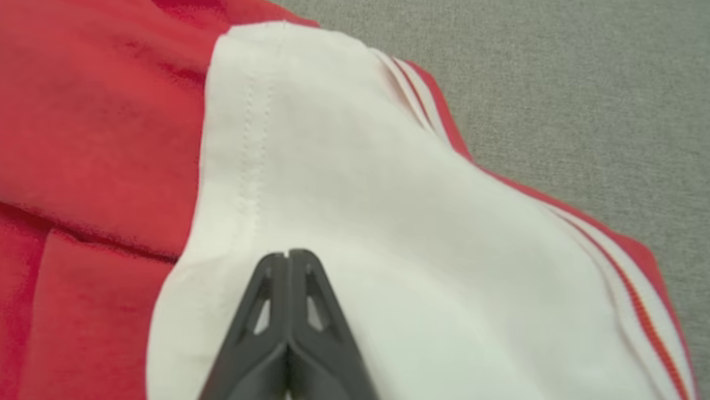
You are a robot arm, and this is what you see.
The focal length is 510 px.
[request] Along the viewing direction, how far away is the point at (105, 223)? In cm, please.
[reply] Close to 13.6 cm.
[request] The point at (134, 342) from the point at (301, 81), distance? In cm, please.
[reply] Somewhere around 8.3 cm.
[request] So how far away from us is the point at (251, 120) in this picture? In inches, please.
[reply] It's roughly 5.4 in from the lens.
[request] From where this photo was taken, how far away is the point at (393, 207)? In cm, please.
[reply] Somewhere near 13.2 cm.
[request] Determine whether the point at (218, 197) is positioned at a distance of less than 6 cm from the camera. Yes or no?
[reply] no
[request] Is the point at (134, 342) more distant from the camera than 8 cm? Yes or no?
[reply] yes
